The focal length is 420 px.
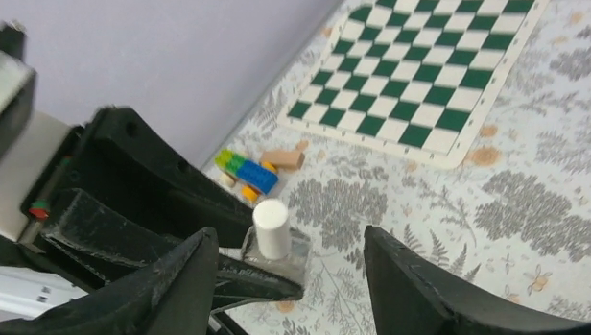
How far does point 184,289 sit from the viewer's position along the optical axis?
10.2 cm

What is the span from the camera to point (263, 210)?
0.182 meters

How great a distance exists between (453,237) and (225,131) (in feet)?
1.625

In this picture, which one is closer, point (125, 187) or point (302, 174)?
point (125, 187)

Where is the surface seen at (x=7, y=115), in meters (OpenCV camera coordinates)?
(-0.100, -0.018, 0.143)

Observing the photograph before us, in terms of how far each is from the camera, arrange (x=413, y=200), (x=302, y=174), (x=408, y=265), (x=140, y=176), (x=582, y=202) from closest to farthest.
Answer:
(x=408, y=265)
(x=140, y=176)
(x=582, y=202)
(x=413, y=200)
(x=302, y=174)

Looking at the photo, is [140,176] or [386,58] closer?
[140,176]

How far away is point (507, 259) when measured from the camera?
0.432m

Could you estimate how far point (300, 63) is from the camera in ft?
2.601

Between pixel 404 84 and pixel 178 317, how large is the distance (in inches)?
23.57

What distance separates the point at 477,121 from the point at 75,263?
1.653 feet

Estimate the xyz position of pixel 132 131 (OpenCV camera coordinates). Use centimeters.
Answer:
(-7.8, -1.7, 19.8)

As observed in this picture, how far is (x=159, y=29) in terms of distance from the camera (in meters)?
0.707

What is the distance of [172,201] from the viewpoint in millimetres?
213

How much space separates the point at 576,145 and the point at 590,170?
0.118 feet

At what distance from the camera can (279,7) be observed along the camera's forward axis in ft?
2.810

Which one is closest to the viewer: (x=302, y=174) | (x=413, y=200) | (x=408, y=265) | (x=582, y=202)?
(x=408, y=265)

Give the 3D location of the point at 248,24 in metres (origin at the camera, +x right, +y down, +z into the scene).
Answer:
(-0.091, -0.278, 0.821)

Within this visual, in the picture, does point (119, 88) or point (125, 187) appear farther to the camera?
point (119, 88)

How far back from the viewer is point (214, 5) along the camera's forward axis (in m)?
0.761

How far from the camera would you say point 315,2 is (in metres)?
0.915

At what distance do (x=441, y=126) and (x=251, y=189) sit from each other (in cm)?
28.9

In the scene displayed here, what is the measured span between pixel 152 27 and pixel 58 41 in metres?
0.149
